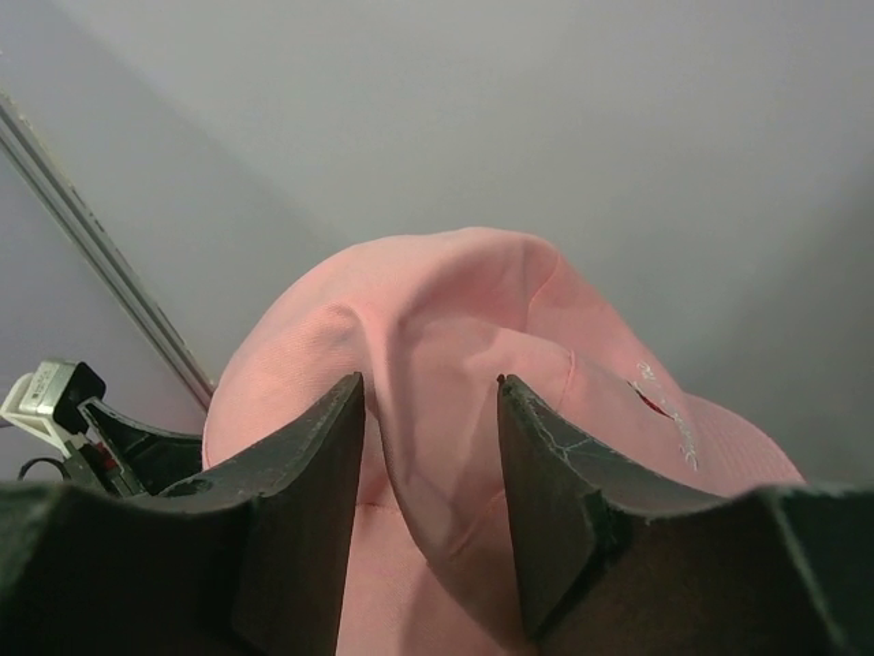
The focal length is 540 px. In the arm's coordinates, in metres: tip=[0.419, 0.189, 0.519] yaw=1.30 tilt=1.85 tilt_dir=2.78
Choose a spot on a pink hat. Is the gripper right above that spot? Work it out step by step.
Pink hat: pixel (434, 315)
Where the gripper would land: (430, 390)
Gap right in the picture ~ 0.005 m
Gap up in the picture ~ 0.014 m
Picture right, in the arm's axes = (cos(yaw), sin(yaw)) = (cos(1.30), sin(1.30)) = (0.267, 0.964)
Picture up, in the arm's axes = (-sin(yaw), cos(yaw)) = (-0.964, 0.267)
Move = gap right * picture right + gap up * picture up = 0.005 * (0.267, 0.964) + 0.014 * (-0.964, 0.267) = (-0.012, 0.009) m
Target = tip + move = (0.419, 0.189) + (-0.012, 0.009) = (0.407, 0.198) m
Length of the move = sqrt((-0.012)**2 + 0.009**2) = 0.015 m
Lined up (within 0.02 m)? 0.015 < 0.02, so yes
